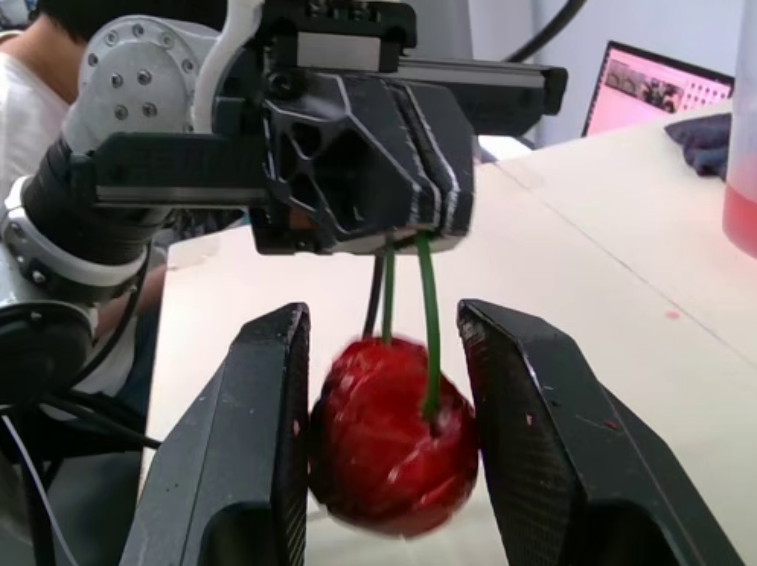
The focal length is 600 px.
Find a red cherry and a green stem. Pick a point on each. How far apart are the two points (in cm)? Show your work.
Red cherry: at (395, 473), depth ≈ 8.1 cm
Green stem: at (431, 402), depth ≈ 8.5 cm
Gap across the image ≈ 1.1 cm
Depth gap = 8.5 - 8.1 = 0.4 cm
Total distance = sqrt(gap across the image^2 + depth gap^2) = sqrt(1.1^2 + 0.4^2) = 1.2 cm
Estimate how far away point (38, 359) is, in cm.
27.9
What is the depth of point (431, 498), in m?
0.08
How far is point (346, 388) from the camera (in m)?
0.09
